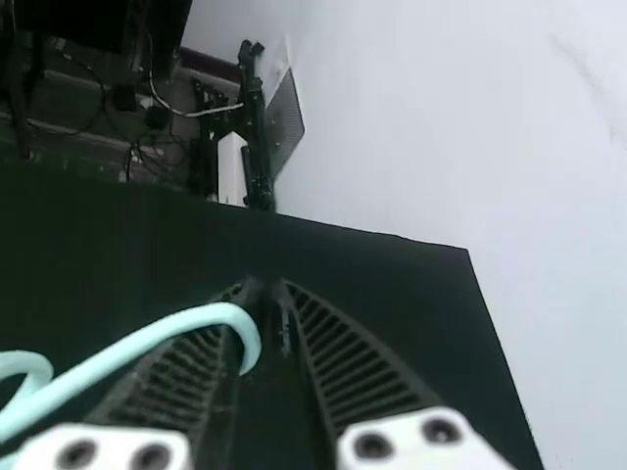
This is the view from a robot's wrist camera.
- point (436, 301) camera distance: 48.5 centimetres
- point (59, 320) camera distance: 32.7 centimetres
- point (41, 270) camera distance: 34.1 centimetres
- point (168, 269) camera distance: 38.2 centimetres
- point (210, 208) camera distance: 43.6 centimetres
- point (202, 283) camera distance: 38.7 centimetres
